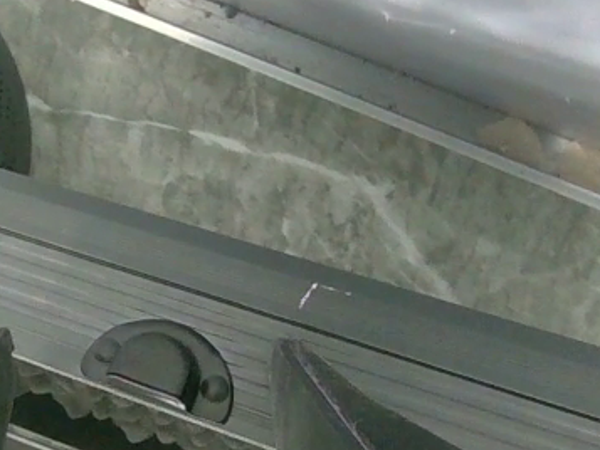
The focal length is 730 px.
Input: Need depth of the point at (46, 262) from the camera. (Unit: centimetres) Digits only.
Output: 16.4
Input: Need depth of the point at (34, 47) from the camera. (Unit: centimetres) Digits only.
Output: 37.6
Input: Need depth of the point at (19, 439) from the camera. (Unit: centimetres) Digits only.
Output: 34.6
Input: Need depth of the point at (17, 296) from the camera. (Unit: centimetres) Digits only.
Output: 16.0
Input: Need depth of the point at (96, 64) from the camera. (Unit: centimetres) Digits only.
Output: 37.3
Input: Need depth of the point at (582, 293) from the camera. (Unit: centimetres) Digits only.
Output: 35.8
